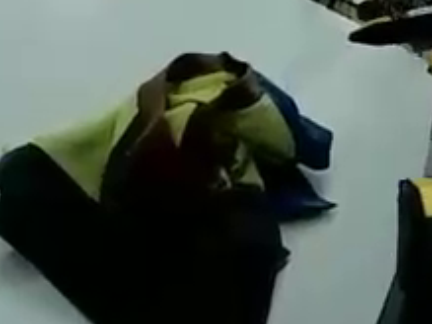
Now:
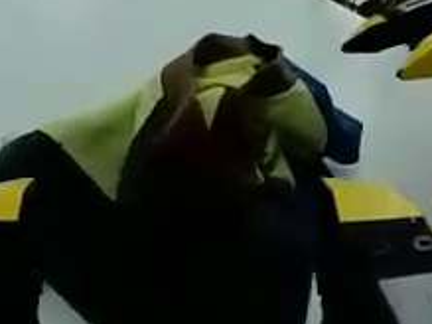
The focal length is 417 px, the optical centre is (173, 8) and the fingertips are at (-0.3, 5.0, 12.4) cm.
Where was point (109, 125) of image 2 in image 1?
[91, 139]
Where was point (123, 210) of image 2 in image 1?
[105, 212]
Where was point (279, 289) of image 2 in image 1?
[243, 282]
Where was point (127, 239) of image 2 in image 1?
[110, 237]
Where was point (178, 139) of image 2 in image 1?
[146, 152]
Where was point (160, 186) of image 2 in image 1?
[135, 193]
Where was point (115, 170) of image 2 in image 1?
[97, 178]
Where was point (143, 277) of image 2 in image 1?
[122, 270]
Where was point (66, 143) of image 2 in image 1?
[54, 154]
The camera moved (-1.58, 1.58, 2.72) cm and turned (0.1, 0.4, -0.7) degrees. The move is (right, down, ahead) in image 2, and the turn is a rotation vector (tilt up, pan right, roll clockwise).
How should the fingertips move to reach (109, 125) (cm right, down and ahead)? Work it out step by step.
Match in image 1: (91, 139)
Lens distortion: too large to triangulate
Depth ≈ 19.8 cm
Right of the camera ≈ -3.2 cm
Down from the camera ≈ 5.8 cm
From the fingertips = (right, down, depth) - fingertips = (-3.2, 5.8, 19.8) - (-0.3, 5.0, 12.4) = (-2.9, 0.8, 7.4) cm
Is that point where the fingertips would close? no
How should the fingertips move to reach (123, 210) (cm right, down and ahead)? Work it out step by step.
Match in image 1: (105, 212)
Lens distortion: too large to triangulate
Depth ≈ 17.5 cm
Right of the camera ≈ -2.3 cm
Down from the camera ≈ 9.3 cm
From the fingertips = (right, down, depth) - fingertips = (-2.3, 9.3, 17.5) - (-0.3, 5.0, 12.4) = (-2.0, 4.3, 5.1) cm
Is that point where the fingertips would close? no
